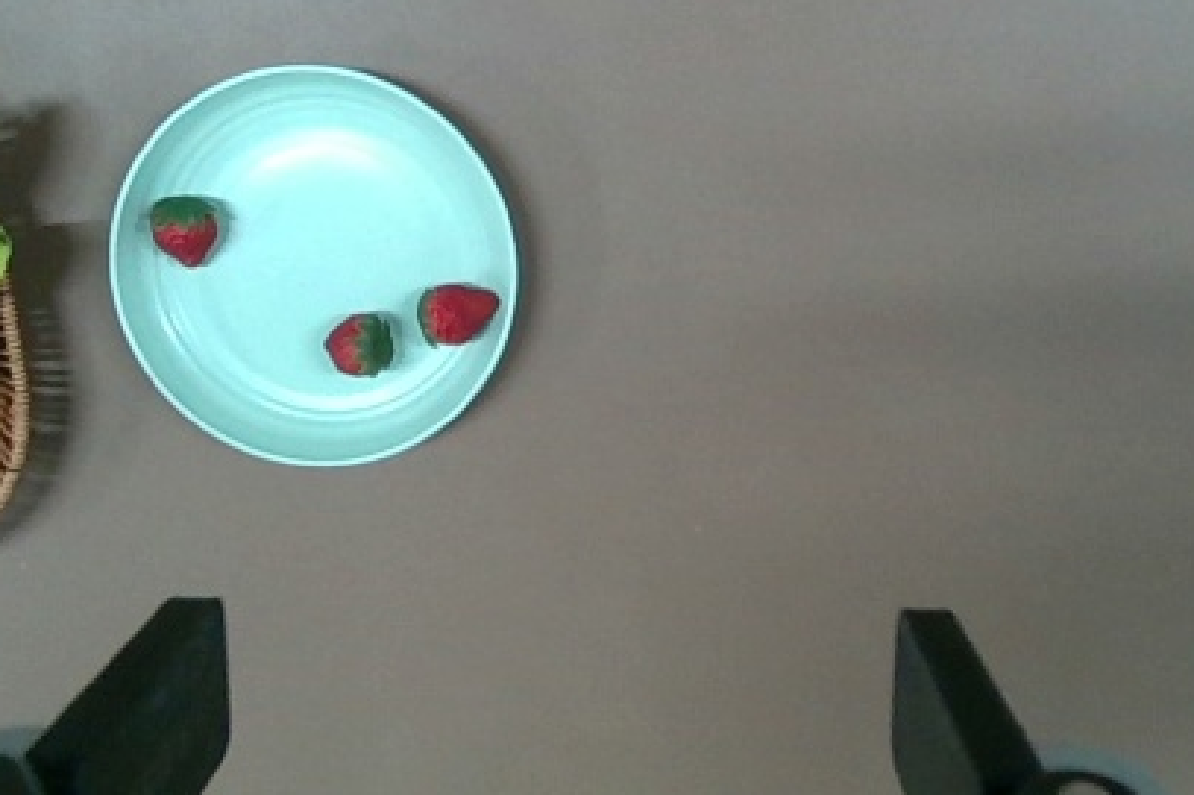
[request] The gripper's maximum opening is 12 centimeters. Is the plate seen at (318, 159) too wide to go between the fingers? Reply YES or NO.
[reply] YES.
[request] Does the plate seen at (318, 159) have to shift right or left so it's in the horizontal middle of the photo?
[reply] Right.
